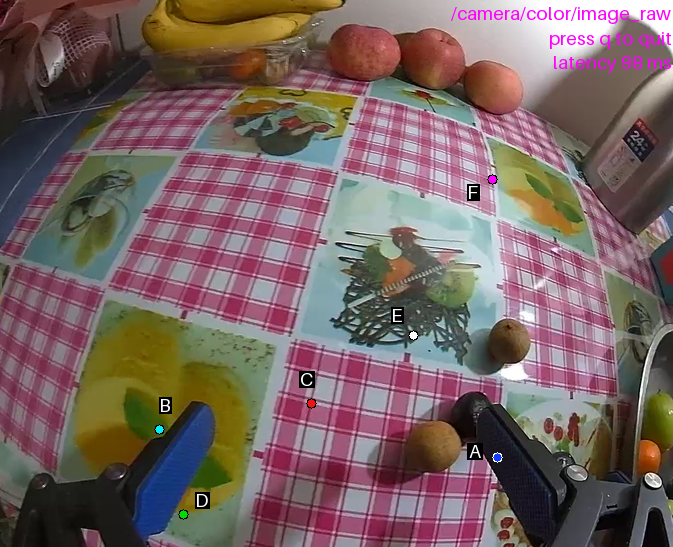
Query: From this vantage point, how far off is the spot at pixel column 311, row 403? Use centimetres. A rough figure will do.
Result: About 14 cm from the camera.
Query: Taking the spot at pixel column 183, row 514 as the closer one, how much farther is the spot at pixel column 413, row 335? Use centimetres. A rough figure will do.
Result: 6 cm more distance.
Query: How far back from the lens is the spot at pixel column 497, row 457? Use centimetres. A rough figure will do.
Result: Looks like 8 cm.
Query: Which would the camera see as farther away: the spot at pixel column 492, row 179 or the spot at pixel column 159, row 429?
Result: It would be the spot at pixel column 492, row 179.
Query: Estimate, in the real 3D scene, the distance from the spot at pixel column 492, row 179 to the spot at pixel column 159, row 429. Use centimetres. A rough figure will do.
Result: I get 29 cm.
